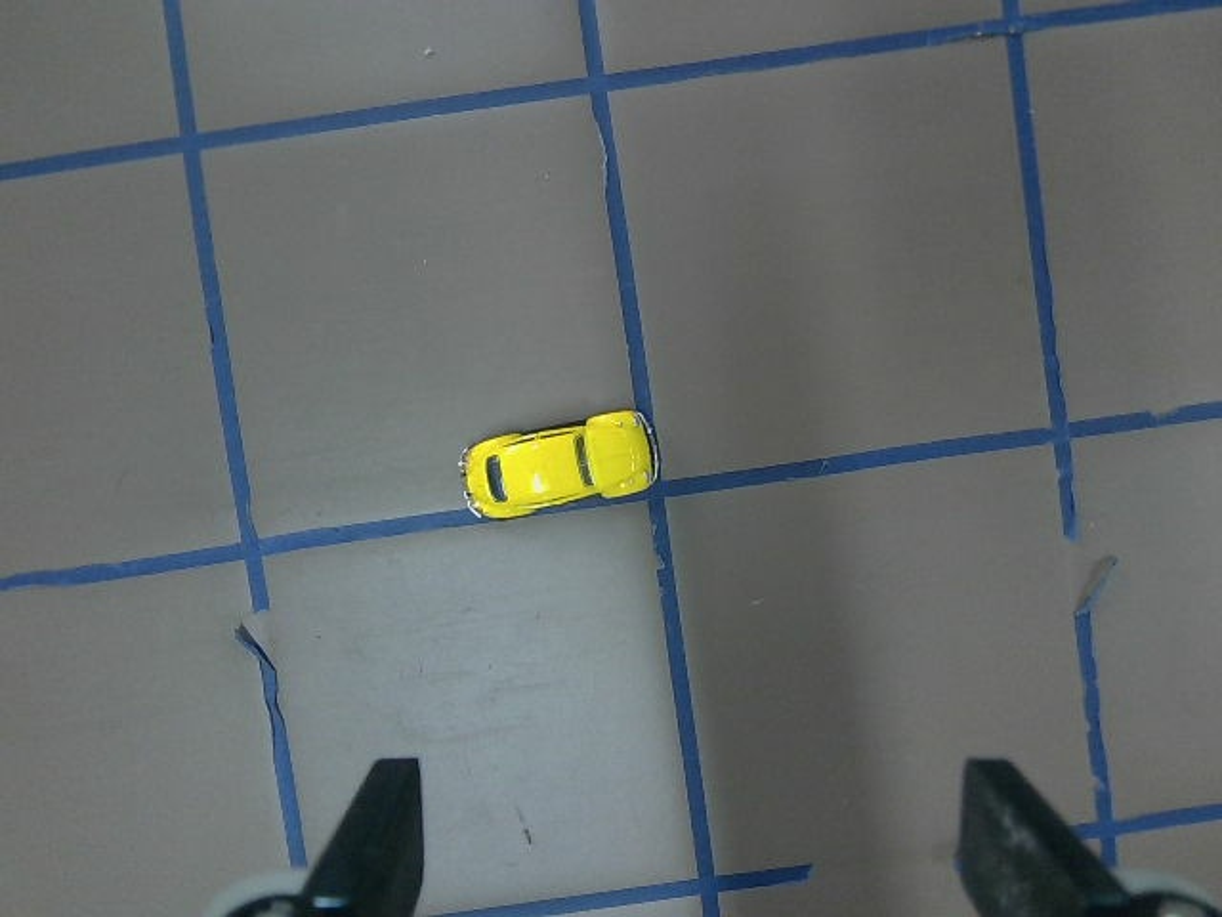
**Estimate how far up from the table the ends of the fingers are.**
14.2 in

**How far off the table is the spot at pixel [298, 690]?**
0.0 in

